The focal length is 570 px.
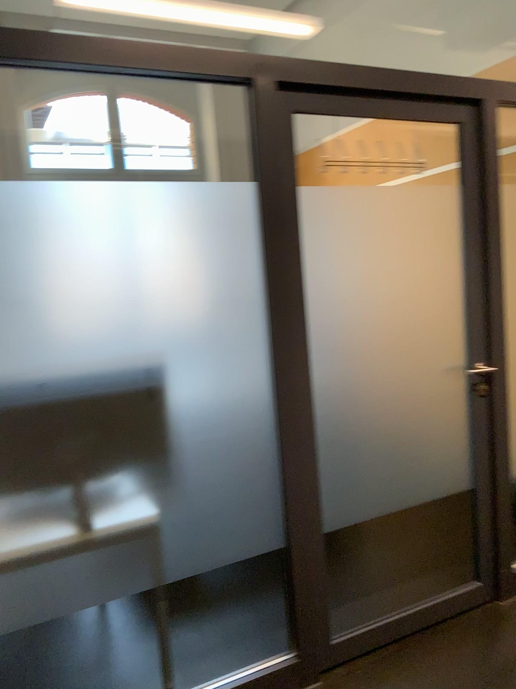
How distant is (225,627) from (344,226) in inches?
65.9

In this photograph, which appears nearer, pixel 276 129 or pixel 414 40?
pixel 276 129

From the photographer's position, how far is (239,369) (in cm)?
186

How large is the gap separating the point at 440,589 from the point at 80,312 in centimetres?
194

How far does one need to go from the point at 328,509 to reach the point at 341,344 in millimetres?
599

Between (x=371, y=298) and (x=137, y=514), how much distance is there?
3.60 ft

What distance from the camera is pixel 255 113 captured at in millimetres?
1798

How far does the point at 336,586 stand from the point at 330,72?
2130mm

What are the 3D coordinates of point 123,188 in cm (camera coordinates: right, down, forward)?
(-39, -44, 165)

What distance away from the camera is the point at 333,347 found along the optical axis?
2041 mm

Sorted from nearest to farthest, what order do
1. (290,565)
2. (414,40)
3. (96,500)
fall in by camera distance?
1. (96,500)
2. (290,565)
3. (414,40)

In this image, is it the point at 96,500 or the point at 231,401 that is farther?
the point at 231,401

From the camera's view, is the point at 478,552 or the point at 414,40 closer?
the point at 478,552

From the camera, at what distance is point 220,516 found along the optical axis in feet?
6.09

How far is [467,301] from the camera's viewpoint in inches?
90.8

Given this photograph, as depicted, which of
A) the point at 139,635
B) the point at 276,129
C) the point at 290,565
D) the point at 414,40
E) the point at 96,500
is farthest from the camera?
the point at 414,40

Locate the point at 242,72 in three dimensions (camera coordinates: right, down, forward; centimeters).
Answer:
(-5, -83, 177)

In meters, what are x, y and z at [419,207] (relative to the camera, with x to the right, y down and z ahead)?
(0.60, -0.51, 2.16)

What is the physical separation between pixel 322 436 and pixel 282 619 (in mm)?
901

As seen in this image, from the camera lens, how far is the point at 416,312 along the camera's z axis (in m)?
2.21

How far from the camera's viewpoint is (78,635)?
2359mm

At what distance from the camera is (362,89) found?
1995mm

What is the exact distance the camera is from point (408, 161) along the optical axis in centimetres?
402
